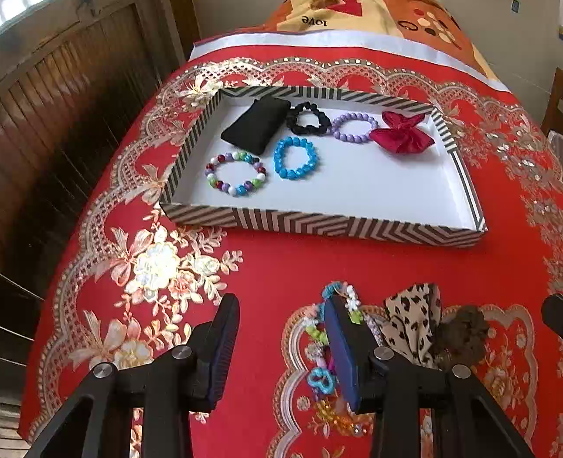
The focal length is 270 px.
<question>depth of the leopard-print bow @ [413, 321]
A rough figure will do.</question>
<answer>18 cm.</answer>
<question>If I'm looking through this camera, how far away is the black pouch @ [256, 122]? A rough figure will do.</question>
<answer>31 cm.</answer>
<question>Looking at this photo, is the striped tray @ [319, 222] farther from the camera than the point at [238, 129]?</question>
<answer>No.</answer>
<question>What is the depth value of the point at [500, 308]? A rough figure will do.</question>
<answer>20 cm.</answer>
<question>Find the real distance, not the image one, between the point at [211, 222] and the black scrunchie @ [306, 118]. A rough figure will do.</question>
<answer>21 cm.</answer>
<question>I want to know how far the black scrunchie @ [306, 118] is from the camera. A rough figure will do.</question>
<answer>36 cm.</answer>
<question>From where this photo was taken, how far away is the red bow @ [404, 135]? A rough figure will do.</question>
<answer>31 cm.</answer>
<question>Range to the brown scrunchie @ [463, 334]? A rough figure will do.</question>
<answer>18 cm.</answer>
